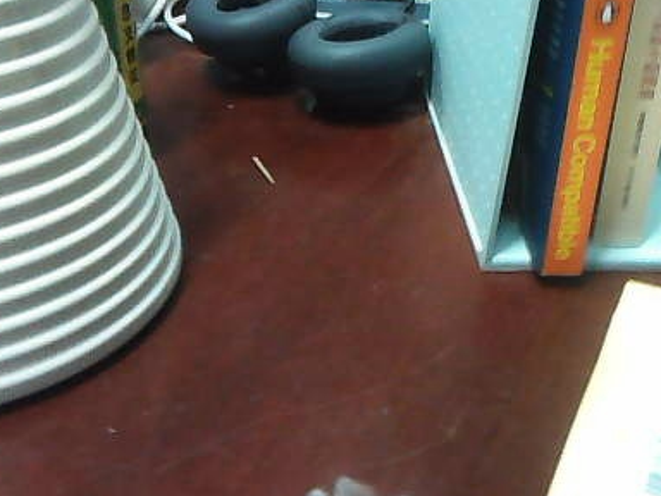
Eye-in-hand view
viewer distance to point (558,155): 30 centimeters
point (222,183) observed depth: 39 centimeters
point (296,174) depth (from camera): 40 centimeters
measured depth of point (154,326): 30 centimeters
